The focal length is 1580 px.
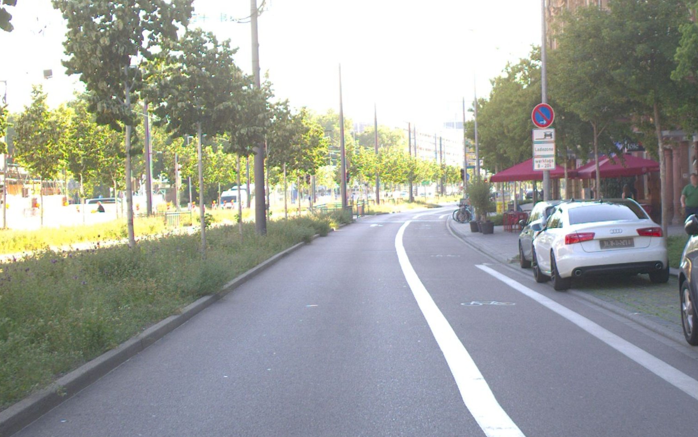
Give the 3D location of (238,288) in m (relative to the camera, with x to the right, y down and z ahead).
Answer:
(-1.67, 1.06, 23.84)

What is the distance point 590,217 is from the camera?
25.4 metres

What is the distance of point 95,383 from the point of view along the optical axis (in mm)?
12348

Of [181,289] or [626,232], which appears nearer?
[181,289]

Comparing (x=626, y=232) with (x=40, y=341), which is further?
(x=626, y=232)

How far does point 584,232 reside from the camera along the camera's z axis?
25.2 meters

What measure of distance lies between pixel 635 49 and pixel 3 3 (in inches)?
836

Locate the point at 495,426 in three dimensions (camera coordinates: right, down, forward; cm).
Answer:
(95, 134, 1026)

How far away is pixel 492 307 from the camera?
2026 centimetres

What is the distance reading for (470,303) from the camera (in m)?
20.9

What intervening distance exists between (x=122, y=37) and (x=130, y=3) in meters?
0.71

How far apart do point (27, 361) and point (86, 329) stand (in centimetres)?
331

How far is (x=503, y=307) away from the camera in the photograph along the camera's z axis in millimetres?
20192

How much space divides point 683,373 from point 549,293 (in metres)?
9.98

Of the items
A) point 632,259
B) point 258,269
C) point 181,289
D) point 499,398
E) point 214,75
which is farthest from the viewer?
point 214,75

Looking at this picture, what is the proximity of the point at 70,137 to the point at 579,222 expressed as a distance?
41620 millimetres

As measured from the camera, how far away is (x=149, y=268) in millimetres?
21923

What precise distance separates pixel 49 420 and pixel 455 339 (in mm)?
6483

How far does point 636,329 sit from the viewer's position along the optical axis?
55.5 ft

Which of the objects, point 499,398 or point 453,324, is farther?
point 453,324

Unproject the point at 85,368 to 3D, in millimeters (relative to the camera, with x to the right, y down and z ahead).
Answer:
(-2064, 1166, 12385)

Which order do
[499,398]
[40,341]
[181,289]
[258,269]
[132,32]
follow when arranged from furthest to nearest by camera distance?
1. [258,269]
2. [132,32]
3. [181,289]
4. [40,341]
5. [499,398]

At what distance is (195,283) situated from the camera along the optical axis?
22.9 m
